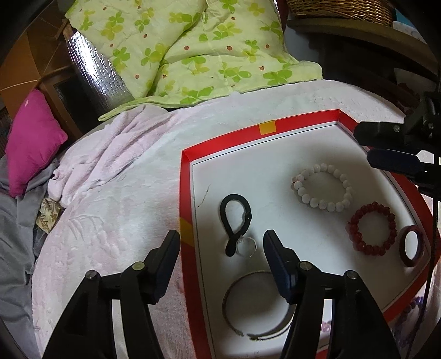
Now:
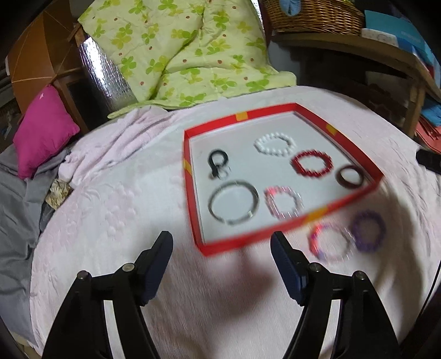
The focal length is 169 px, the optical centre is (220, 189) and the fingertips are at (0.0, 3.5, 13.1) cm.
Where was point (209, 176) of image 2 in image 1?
[222, 248]
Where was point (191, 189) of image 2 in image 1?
[192, 279]
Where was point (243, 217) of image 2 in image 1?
[271, 331]
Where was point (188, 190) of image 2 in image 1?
[188, 280]
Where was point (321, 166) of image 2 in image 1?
[383, 232]
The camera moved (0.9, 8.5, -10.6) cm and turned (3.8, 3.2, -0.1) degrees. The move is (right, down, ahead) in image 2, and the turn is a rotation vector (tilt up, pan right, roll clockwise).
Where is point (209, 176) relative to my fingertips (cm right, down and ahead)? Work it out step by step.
Same point in image 1: (222, 248)
Lens distortion: small
Corrected for the turn = (222, 248) rotated by (-3.8, -3.2, 0.1) degrees = (212, 261)
Parallax in y = 261 - 176 = 85 px
Pixels from centre = 261 - 189 = 72 px
Depth = (focal length * move down - pixels from centre * move ahead) / parallax = (169 * 8.5 - 72 * (-10.6)) / 85 = (1436.5 - (-763.2)) / 85 = 2199.7 / 85 = 25.9 cm
Right of the camera = (x - centre x) * depth / focal length = (209 - 220) * 25.9 / 169 = -1.7 cm
Down from the camera = (y - centre y) * depth / focal length = (176 - 189) * 25.9 / 169 = -2.0 cm
From the fingertips = (right, down, depth) - fingertips = (-1.7, -2.0, 25.9) - (0.0, 3.5, 13.1) = (-1.7, -5.5, 12.8) cm
Between the fingers? no
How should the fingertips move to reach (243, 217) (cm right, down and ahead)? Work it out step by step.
Same point in image 1: (271, 331)
Lens distortion: too large to triangulate
Estimated depth: about 19.5 cm
Right of the camera = (x - centre x) * depth / focal length = (243 - 220) * 19.5 / 169 = 2.7 cm
Down from the camera = (y - centre y) * depth / focal length = (217 - 189) * 19.5 / 169 = 3.2 cm
From the fingertips = (right, down, depth) - fingertips = (2.7, 3.2, 19.5) - (0.0, 3.5, 13.1) = (2.7, -0.3, 6.4) cm
Between the fingers? no
